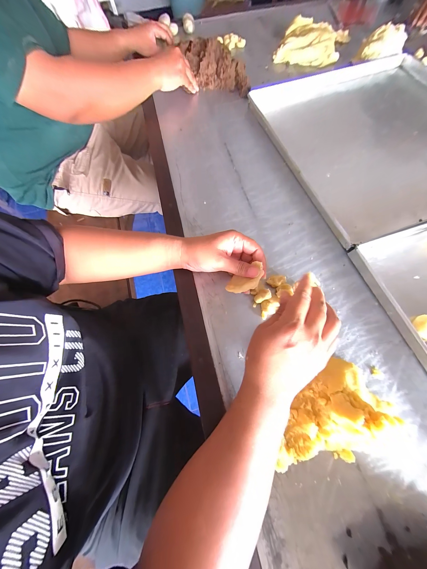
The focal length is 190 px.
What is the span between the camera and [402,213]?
37.6 centimetres

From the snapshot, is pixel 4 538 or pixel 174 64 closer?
pixel 4 538

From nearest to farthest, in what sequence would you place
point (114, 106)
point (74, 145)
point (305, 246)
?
point (305, 246)
point (114, 106)
point (74, 145)

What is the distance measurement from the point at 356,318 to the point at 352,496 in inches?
9.37

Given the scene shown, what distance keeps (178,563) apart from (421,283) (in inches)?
19.65

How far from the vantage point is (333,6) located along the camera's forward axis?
26.78 inches

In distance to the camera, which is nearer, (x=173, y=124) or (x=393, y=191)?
(x=393, y=191)

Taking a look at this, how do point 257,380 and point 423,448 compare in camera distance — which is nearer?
point 257,380

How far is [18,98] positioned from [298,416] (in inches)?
29.71

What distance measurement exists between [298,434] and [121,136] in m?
1.080

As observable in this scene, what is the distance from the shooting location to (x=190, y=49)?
55.1cm

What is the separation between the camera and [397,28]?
0.513m

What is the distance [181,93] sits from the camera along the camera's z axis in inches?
20.74

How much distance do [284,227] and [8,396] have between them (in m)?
0.456

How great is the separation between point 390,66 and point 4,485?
1.116 m

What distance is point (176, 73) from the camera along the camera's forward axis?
48.4cm

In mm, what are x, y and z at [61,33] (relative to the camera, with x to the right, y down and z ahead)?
(-477, -787, 584)

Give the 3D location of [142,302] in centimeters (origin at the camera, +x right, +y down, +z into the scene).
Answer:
(-18.2, 4.6, 47.7)

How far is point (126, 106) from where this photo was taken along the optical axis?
446mm

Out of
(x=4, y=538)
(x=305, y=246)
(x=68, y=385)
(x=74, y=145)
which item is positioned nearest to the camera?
(x=4, y=538)

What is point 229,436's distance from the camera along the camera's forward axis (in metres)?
0.209

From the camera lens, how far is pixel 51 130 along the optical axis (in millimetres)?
502

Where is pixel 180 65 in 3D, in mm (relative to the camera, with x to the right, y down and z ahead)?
(-86, -566, 481)
